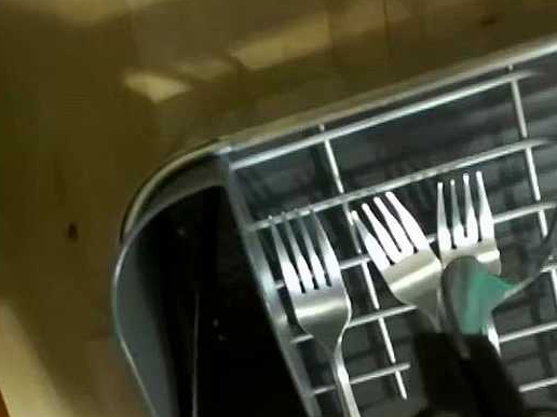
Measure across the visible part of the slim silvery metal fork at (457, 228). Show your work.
True size ≈ 2.7 cm
Edges: (436, 233), (493, 222)
Size in the image = sqrt((493 - 436)^2 + (233 - 222)^2) = 58 px
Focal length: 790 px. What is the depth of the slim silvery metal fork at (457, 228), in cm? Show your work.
Depth = focal length * true size / size in the image = 790 * 2.7 / 58 = 36.8 cm
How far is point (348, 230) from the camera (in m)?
0.37
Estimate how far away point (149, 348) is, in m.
0.28
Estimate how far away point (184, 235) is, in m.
0.36
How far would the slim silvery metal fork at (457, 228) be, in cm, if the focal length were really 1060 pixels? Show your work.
Depth = focal length * true size / size in the image = 1060 * 2.7 / 58 = 49.3 cm
